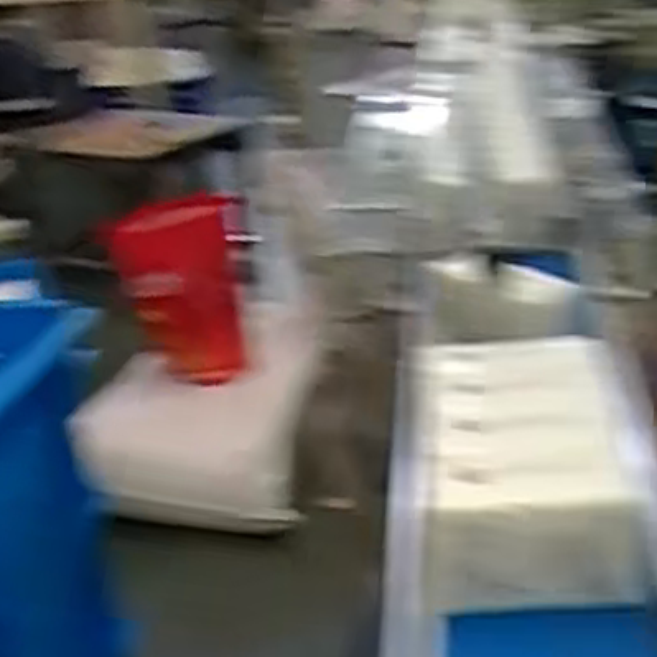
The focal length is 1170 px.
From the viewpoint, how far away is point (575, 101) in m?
2.100

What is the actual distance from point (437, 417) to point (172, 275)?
6.518 feet

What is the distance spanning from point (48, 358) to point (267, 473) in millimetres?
1726

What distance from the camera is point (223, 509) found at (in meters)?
2.746

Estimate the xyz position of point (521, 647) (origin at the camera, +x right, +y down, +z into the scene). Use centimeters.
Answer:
(12.9, 21.4, 77.3)

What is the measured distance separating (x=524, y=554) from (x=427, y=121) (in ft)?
5.737

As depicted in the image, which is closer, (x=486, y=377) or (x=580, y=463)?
(x=580, y=463)

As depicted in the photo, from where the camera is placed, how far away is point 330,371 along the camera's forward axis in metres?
2.971

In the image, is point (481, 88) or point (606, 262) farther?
point (481, 88)

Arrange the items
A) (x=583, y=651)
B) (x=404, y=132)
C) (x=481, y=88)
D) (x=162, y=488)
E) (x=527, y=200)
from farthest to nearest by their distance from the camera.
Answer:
(x=162, y=488), (x=404, y=132), (x=481, y=88), (x=527, y=200), (x=583, y=651)

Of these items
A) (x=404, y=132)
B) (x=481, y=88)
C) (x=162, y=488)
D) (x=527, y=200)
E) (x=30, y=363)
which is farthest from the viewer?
(x=162, y=488)

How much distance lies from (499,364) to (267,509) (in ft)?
5.951

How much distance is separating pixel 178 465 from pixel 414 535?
206.8cm

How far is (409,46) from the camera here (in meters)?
2.884

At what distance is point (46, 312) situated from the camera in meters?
1.101

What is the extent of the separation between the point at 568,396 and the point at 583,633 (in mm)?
191

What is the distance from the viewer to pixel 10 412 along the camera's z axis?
1.166m

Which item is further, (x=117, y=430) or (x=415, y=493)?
(x=117, y=430)

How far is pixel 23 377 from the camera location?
1.139 meters

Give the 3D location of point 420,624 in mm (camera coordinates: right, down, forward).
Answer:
(64, 205, 803)

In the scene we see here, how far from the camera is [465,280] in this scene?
1141 millimetres

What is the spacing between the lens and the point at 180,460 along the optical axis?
2.834 metres

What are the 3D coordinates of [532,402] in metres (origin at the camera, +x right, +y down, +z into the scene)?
(0.157, 0.057, 0.886)
